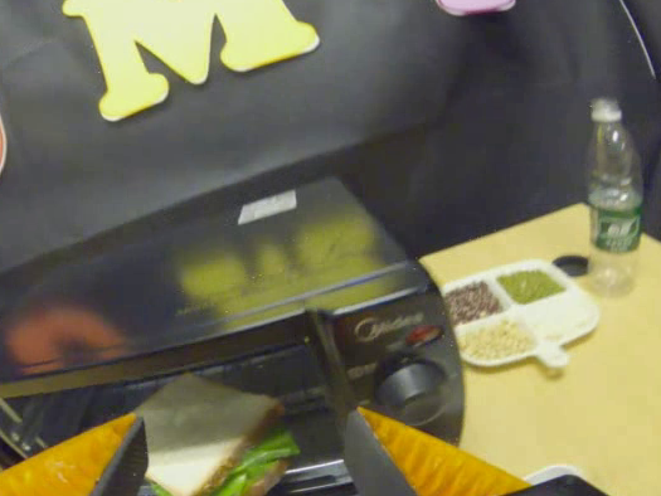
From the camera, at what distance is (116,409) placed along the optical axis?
330mm

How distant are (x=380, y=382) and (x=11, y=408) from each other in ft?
0.903

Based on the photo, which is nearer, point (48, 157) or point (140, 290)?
point (140, 290)

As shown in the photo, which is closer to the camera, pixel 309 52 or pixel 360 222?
pixel 360 222

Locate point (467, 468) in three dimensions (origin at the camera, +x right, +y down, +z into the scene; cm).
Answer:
(4.5, 7.1, 9.9)

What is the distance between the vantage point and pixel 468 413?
31.1 cm

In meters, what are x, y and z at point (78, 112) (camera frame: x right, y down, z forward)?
(-0.375, -0.249, 0.506)

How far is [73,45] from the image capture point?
0.470 m

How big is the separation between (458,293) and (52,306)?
1.431 ft

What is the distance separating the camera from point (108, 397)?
0.326m

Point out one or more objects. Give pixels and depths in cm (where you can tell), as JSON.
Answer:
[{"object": "water bottle", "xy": [612, 198]}, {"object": "divided snack tray", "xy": [524, 307], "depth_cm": 41.2}, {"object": "sandwich", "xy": [209, 450], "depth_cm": 24.7}]

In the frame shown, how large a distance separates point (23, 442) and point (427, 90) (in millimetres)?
687

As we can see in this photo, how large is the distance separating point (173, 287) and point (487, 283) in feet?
1.235

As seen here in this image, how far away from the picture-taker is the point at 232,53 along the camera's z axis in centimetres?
52.3

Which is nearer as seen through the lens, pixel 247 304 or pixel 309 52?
pixel 247 304

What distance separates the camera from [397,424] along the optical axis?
0.427ft

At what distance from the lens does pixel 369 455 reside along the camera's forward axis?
0.117 meters

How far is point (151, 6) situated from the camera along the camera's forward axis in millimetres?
478
